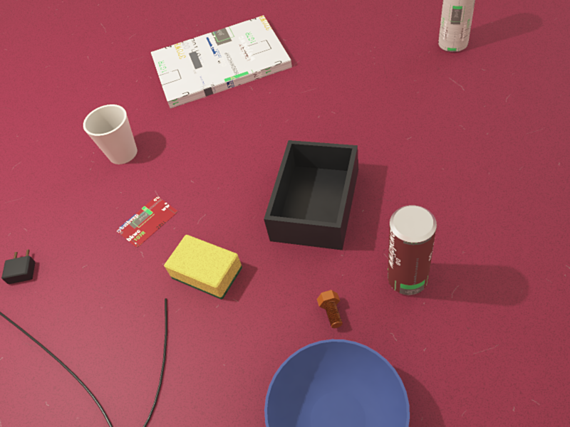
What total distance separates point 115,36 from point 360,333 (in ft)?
2.82

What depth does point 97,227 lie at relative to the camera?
855mm

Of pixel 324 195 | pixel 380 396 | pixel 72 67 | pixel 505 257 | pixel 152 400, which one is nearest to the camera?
pixel 380 396

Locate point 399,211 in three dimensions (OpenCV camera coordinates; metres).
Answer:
(0.134, -0.002, 0.632)

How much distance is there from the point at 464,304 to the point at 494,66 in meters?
0.48

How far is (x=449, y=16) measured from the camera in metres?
0.94

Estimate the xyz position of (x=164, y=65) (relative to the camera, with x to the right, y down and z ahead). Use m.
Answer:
(-0.238, -0.292, 1.059)

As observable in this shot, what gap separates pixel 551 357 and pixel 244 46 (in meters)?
0.76

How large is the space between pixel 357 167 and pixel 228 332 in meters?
0.32

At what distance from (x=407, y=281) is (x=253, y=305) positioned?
8.25 inches

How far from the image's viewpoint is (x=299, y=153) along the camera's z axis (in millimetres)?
844

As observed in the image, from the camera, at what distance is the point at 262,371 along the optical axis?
67.7cm

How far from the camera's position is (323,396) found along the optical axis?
64.5 centimetres

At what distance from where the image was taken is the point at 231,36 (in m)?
1.09

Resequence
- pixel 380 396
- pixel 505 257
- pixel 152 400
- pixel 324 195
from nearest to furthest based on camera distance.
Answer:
pixel 380 396 → pixel 152 400 → pixel 505 257 → pixel 324 195

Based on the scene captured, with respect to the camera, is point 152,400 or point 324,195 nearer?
point 152,400

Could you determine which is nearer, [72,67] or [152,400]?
[152,400]

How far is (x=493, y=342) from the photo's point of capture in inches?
25.99

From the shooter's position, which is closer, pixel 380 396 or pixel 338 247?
pixel 380 396

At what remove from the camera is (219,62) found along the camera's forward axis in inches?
40.96

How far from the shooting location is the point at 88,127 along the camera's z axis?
2.931 feet

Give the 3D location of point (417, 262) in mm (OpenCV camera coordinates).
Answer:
(159, 58, 643)

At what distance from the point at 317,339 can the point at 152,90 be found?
0.61 metres
